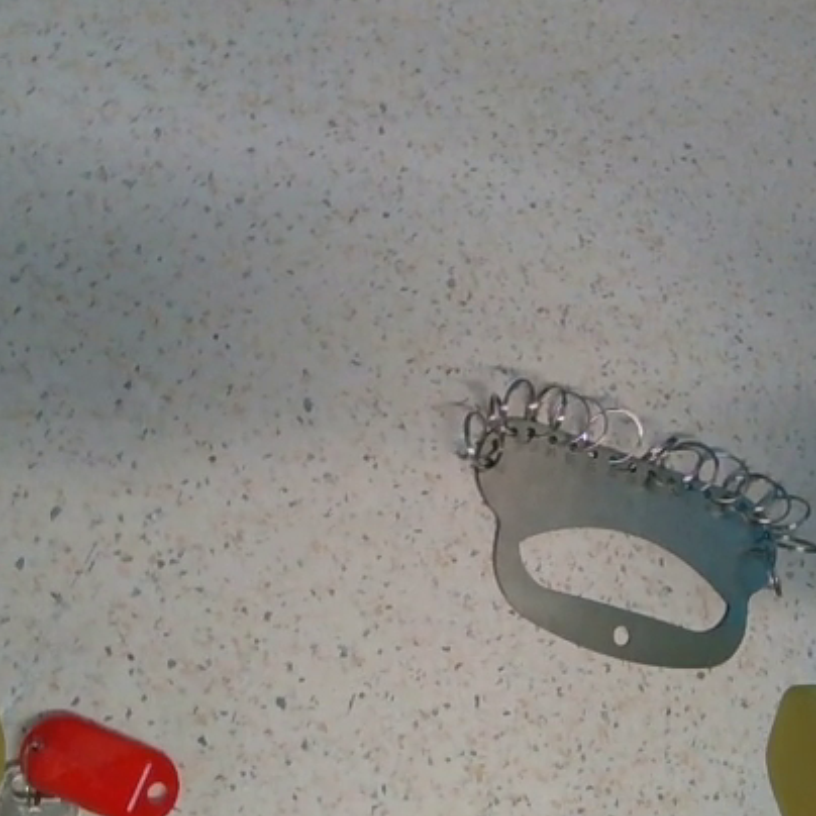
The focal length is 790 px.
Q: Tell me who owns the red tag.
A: Can't tell from the photo.
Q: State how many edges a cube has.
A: 12 edges
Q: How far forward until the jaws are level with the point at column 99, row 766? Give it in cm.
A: 9.5 cm
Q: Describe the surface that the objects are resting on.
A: It is a pale, off-white surface covered with small dark and tan speckles.
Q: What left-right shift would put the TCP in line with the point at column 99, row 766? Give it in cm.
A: left by 8.5 cm
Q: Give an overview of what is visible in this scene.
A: A flat metal tool with an oval handle opening and a row of wire rings along one edge lies on a speckled surface, right of center. A red plastic tag sits at the lower left, attached to something metallic that is partly cut off. Yellowish shapes, likely the gripper's fingers, show at the lower left and right edges.
